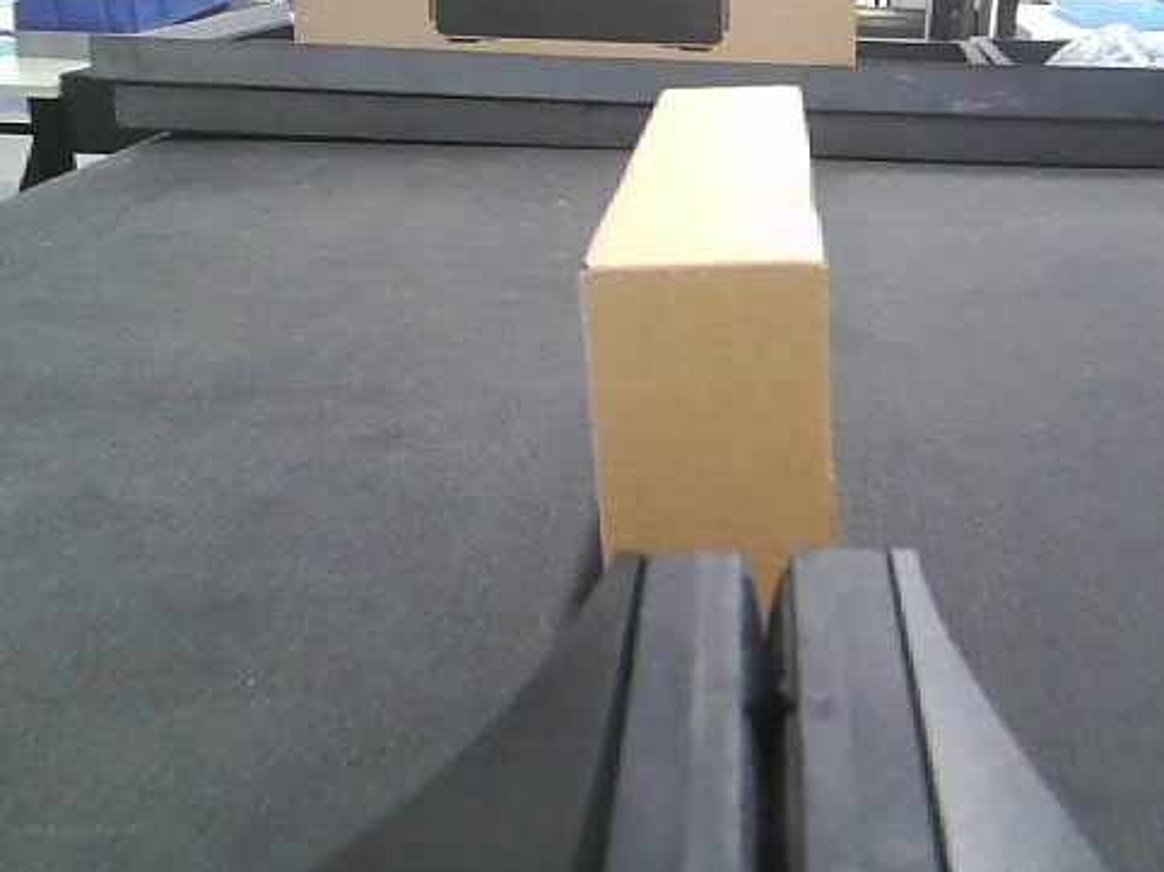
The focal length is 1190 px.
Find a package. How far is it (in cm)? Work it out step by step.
Position in the image: (704, 283)
Edge pixels: (586, 353), (826, 345)
Size in pixels = √((826 − 586)² + (353 − 345)²) = 240 px
Real size ≈ 4.8 cm
Distance = focal length × real size ÷ size in pixels = 1190 × 4.8 ÷ 240 = 23.8 cm
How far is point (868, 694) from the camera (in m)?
0.094
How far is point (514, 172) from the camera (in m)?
0.917
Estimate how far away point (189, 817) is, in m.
0.298
